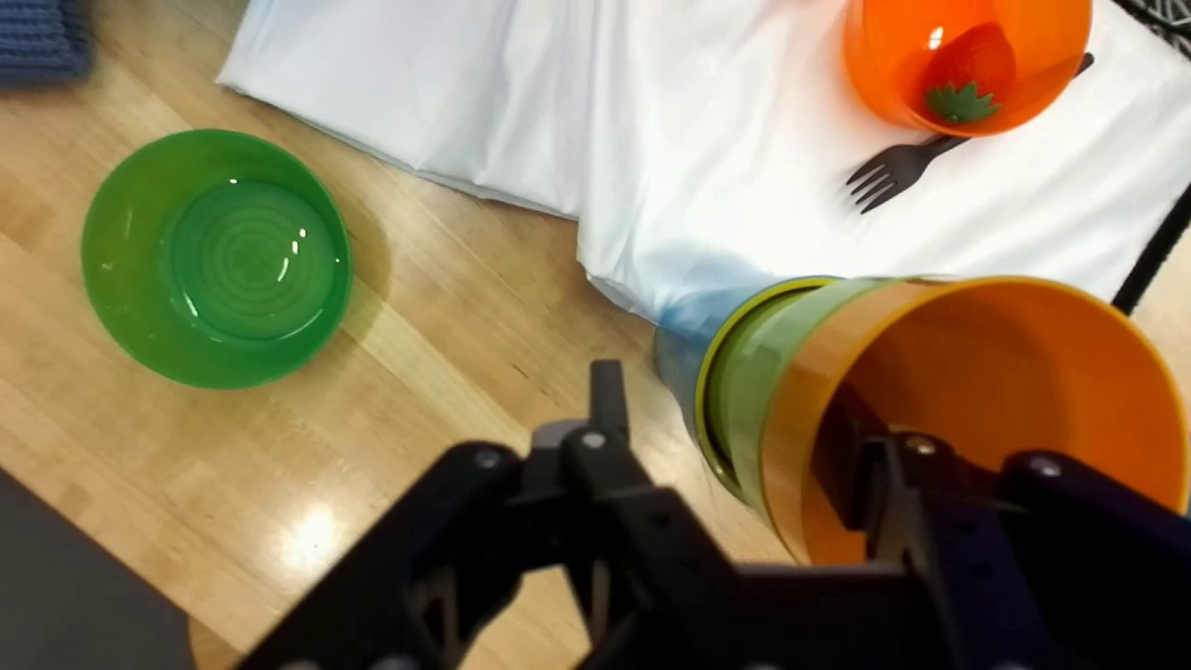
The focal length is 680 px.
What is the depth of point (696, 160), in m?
0.375
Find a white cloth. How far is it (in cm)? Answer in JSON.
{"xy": [659, 117], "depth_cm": 37.0}
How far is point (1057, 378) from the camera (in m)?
0.170
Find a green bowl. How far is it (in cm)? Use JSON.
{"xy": [217, 249], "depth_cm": 35.9}
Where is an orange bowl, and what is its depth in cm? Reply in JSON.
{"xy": [895, 29], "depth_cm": 36.7}
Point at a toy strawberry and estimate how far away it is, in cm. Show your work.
Position in the image: (970, 82)
Edges: (949, 43), (993, 114)
Size in the image = √((993 − 949)² + (114 − 43)²) = 84 px
Real size ≈ 4.3 cm
Distance from the camera = focal length × real size / size in the image = 680 × 4.3 / 84 = 34.8 cm
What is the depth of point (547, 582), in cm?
39.8
